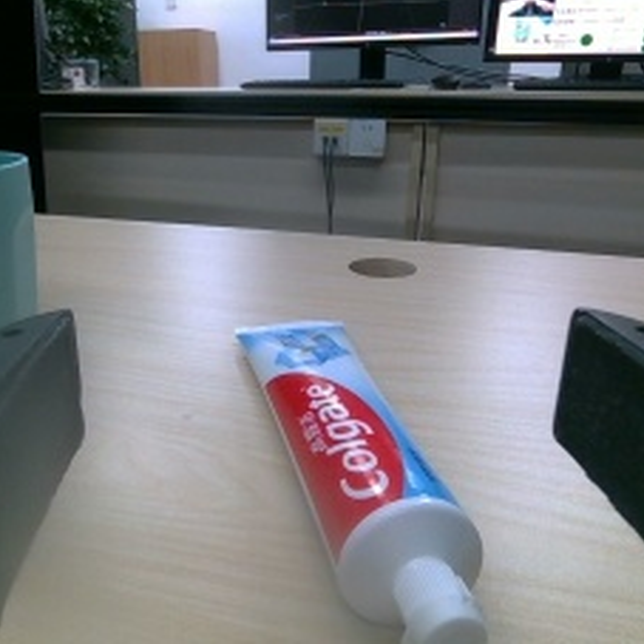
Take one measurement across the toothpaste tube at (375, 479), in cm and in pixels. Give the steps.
Physical size ~ 3.5 cm
Opposite edges: (309, 506), (425, 460)
Size in pixels = sqrt((425 - 309)**2 + (506 - 460)**2) = 125 px
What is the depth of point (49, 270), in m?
0.458
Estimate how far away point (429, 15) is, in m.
1.601
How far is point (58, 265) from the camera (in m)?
0.473
